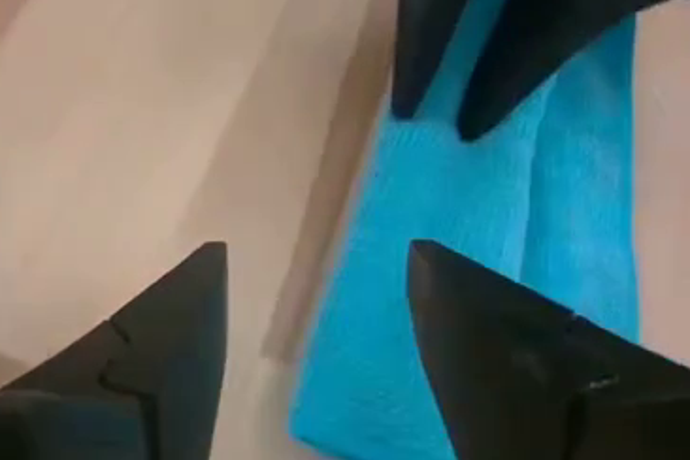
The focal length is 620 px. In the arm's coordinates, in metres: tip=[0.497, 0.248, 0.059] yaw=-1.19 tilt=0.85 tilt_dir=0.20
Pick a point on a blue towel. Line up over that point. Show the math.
Blue towel: at (519, 198)
Going straight down, the gripper lands at: (252, 331)
Gap right in the picture ~ 0.085 m
Gap up in the picture ~ 0.043 m
Picture right, in the arm's axes = (cos(yaw), sin(yaw)) = (cos(-1.19), sin(-1.19)) = (0.372, -0.928)
Picture up, in the arm's axes = (-sin(yaw), cos(yaw)) = (0.928, 0.372)
Move = gap right * picture right + gap up * picture up = 0.085 * (0.372, -0.928) + 0.043 * (0.928, 0.372) = (0.072, -0.063) m
Goal = tip + move = (0.497, 0.248) + (0.072, -0.063) = (0.569, 0.185) m
Length of the move = sqrt(0.072**2 + (-0.063)**2) = 0.096 m
Lined up before moving (within 0.02 m)? 0.096 >= 0.02, so no
